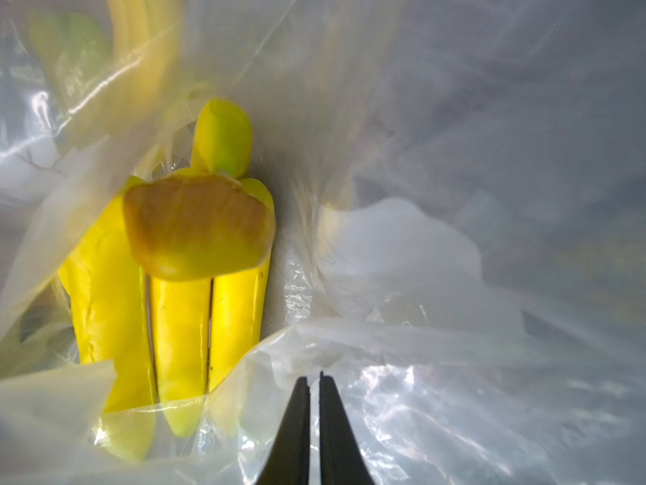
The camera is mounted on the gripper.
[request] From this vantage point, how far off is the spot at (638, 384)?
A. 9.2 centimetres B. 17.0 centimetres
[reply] A.
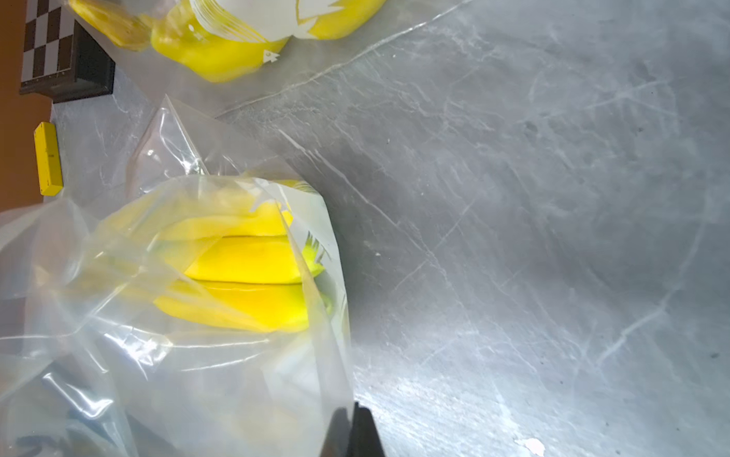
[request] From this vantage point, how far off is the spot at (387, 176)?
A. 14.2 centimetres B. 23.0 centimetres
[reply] B.
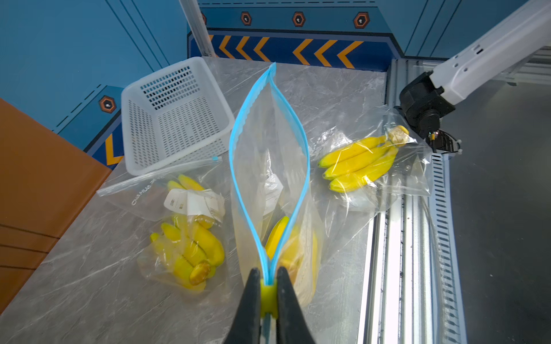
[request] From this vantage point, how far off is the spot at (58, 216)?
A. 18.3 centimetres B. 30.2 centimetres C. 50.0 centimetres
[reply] C.
